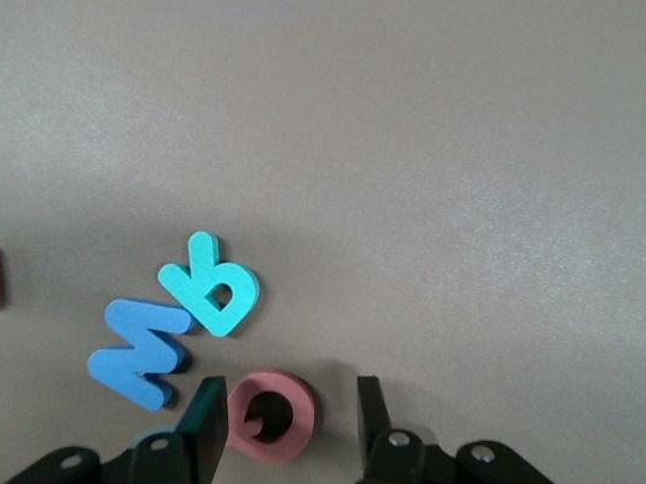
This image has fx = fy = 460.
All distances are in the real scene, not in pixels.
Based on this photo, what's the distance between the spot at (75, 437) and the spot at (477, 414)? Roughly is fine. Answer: 15 centimeters.
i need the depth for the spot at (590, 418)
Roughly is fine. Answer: 17 centimeters.
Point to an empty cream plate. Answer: Not visible.
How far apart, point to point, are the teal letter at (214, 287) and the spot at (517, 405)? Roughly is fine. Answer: 12 centimeters.
